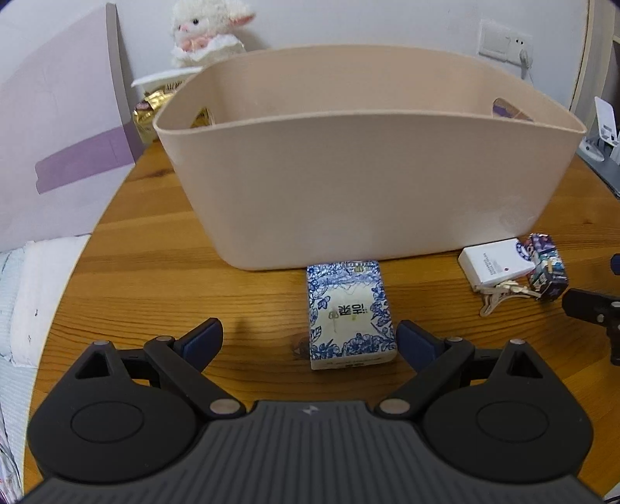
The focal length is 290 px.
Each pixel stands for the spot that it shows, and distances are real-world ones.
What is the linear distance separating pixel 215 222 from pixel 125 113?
0.541 meters

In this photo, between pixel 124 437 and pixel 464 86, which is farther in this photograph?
pixel 464 86

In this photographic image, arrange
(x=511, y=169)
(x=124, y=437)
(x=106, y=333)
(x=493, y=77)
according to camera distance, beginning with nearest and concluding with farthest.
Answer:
(x=124, y=437) < (x=511, y=169) < (x=106, y=333) < (x=493, y=77)

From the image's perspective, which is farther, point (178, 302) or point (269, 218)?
point (178, 302)

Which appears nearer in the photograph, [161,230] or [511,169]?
[511,169]

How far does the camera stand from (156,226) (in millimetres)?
253

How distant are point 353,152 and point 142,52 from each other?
2.064ft

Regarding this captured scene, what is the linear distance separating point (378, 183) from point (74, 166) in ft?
2.374

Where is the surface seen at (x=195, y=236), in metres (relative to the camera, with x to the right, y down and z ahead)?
(-0.101, -0.015, 0.240)

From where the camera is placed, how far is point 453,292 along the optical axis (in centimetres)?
18.7

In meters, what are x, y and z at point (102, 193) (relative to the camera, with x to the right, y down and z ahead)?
(-0.509, -0.146, 0.562)

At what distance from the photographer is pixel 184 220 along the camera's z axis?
0.256m

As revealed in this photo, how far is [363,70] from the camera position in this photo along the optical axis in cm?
26.4

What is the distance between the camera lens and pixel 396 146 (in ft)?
0.400

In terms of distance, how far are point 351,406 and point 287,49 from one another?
30.4cm

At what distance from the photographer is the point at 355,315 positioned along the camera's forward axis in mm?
158

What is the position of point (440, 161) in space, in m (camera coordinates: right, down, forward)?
(0.065, -0.046, 0.130)

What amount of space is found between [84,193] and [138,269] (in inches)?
22.03

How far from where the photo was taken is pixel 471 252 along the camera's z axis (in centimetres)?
18.9

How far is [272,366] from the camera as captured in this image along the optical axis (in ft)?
0.537

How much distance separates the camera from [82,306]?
0.196m

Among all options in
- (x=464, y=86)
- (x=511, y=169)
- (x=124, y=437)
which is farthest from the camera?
(x=464, y=86)

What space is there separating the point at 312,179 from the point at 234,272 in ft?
0.358
